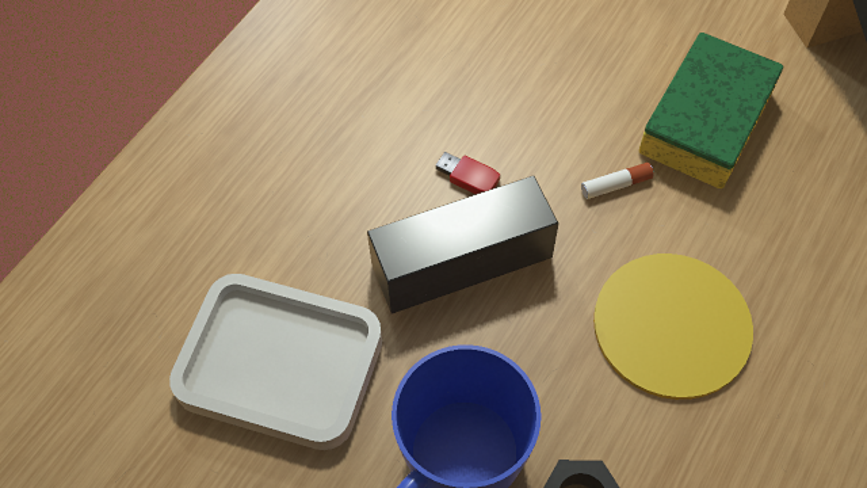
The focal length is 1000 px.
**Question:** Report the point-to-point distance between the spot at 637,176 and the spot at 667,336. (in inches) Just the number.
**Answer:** 4.1

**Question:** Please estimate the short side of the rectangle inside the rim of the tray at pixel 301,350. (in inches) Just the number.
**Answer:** 2.7

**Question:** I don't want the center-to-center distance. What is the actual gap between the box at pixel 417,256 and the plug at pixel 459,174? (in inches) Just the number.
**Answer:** 0.7

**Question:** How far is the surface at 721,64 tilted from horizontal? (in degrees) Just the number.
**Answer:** 0

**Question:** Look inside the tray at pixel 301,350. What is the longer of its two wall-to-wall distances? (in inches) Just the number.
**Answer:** 3.5

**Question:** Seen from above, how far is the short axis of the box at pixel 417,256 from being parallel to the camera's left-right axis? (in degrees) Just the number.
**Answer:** 71

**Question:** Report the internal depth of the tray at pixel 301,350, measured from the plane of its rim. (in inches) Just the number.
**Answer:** 0.3

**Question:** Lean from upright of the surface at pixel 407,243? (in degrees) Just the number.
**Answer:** 90

